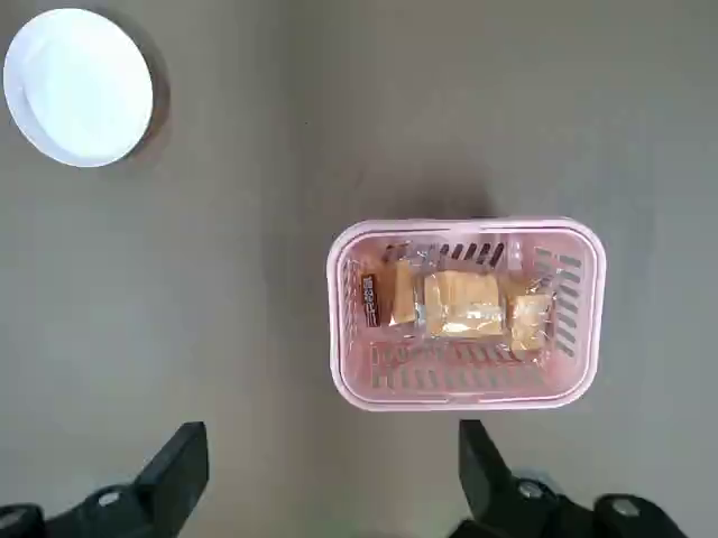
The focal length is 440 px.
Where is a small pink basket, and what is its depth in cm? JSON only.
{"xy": [375, 374], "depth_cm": 52.3}
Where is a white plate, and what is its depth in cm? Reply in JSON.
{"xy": [75, 75], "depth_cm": 54.1}
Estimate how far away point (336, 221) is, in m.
0.570
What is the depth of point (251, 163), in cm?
55.8
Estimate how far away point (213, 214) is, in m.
0.573
